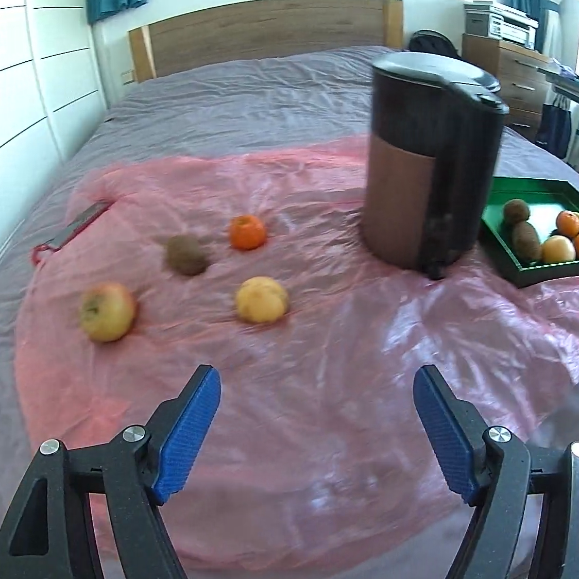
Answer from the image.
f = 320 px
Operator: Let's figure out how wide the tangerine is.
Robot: approximately 1.9 inches
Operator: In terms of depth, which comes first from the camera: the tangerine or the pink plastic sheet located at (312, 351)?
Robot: the pink plastic sheet
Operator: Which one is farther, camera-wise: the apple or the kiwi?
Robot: the kiwi
